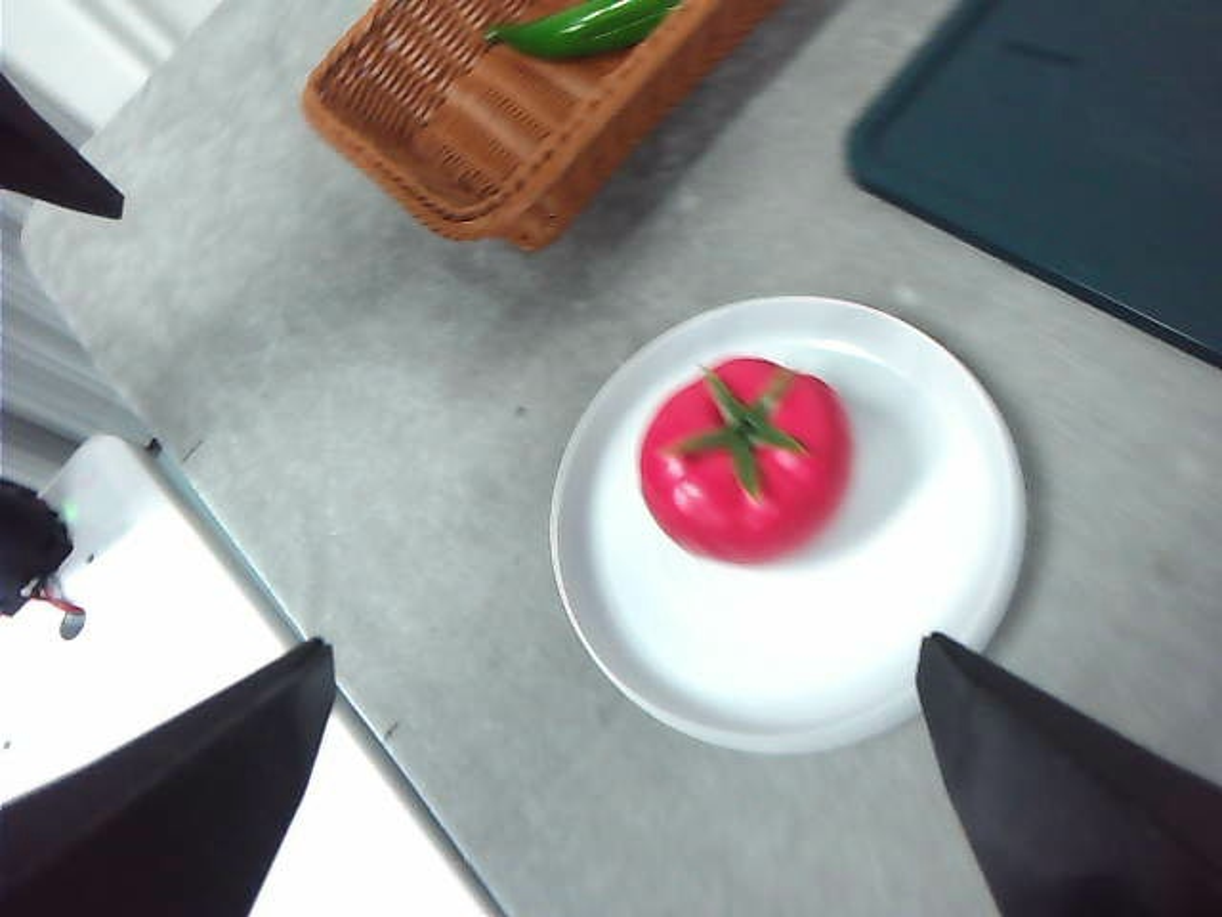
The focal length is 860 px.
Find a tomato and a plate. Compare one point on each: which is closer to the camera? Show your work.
Tomato: at (749, 447), depth: about 30.1 cm
Plate: at (787, 654), depth: about 33.2 cm
Depths: 30.1 < 33.2
Answer: tomato
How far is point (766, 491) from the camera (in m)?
0.298
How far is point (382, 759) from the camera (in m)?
0.386
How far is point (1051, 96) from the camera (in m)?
0.380
